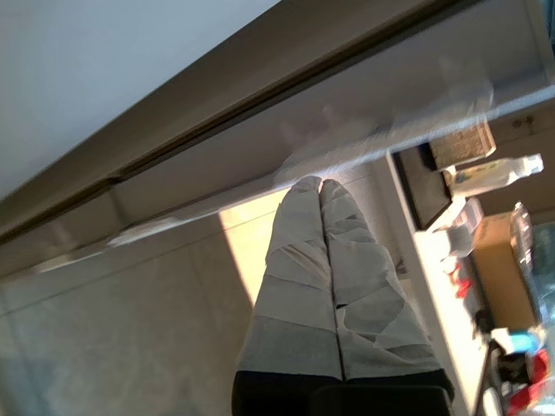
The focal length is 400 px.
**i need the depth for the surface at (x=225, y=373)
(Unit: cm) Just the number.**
133.8

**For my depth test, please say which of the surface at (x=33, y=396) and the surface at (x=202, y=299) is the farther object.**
surface at (x=202, y=299)

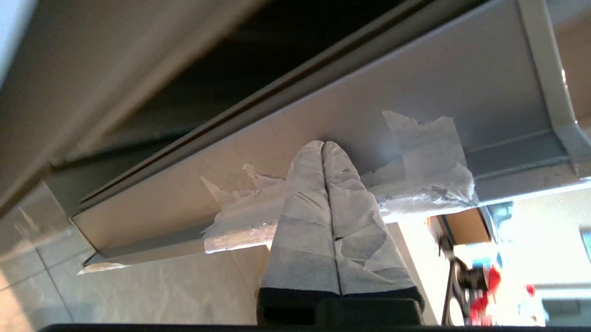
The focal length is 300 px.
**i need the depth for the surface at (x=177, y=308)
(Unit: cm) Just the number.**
112.5

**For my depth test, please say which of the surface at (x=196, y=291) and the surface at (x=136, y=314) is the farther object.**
surface at (x=196, y=291)

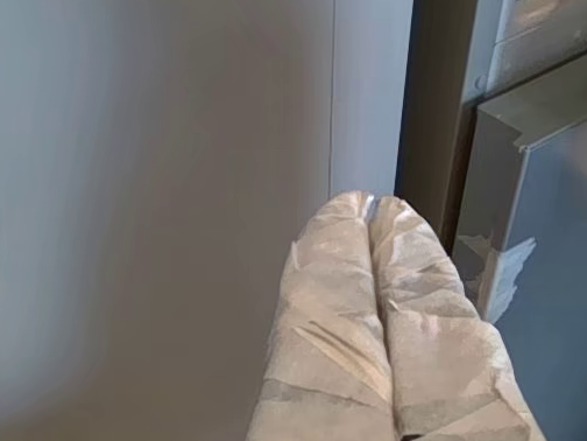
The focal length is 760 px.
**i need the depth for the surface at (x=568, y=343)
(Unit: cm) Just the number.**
80.8

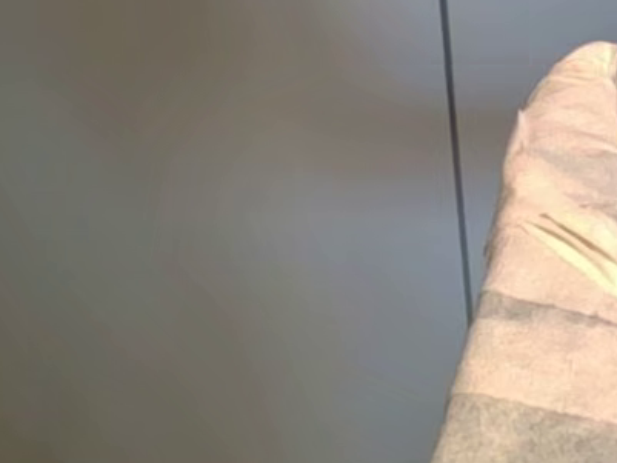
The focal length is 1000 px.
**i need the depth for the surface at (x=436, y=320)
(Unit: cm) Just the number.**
82.9

